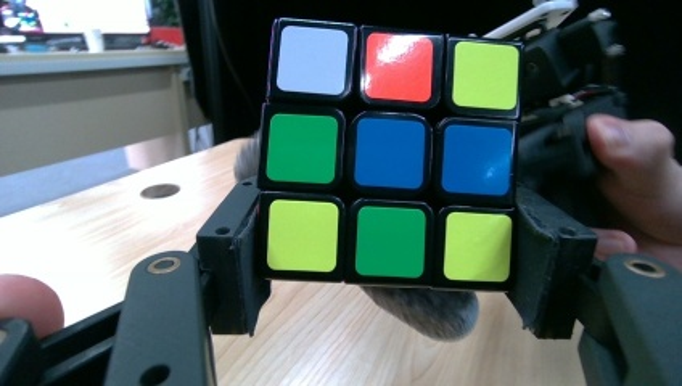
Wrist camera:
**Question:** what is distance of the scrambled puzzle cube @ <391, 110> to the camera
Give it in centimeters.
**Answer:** The scrambled puzzle cube @ <391, 110> appears at a camera distance of 8.6 cm.

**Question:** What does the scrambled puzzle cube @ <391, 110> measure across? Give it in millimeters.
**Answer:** For the scrambled puzzle cube @ <391, 110>, the width is 62 mm.

